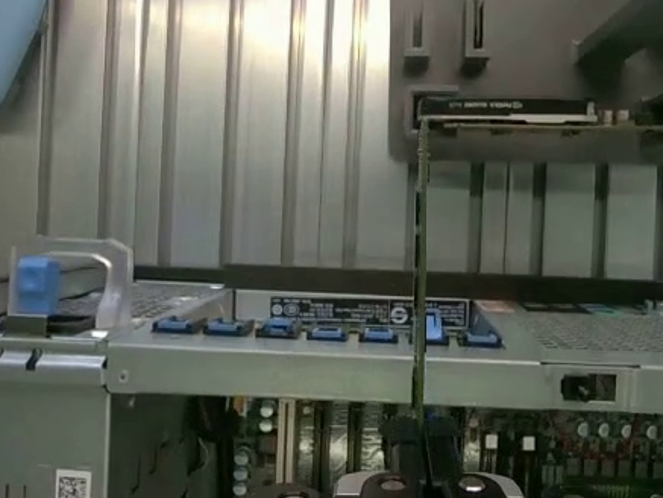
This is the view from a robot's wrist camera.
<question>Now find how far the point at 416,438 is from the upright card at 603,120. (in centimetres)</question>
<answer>22.6 cm</answer>
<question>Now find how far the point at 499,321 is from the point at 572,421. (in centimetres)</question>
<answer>11.5 cm</answer>
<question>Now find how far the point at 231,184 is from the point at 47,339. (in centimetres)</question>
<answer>17.9 cm</answer>
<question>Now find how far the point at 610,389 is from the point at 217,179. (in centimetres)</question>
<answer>26.8 cm</answer>
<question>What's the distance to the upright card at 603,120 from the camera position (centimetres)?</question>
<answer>29.6 cm</answer>
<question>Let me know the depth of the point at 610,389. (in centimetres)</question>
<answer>20.7 cm</answer>
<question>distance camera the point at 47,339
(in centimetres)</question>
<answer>23.0 cm</answer>
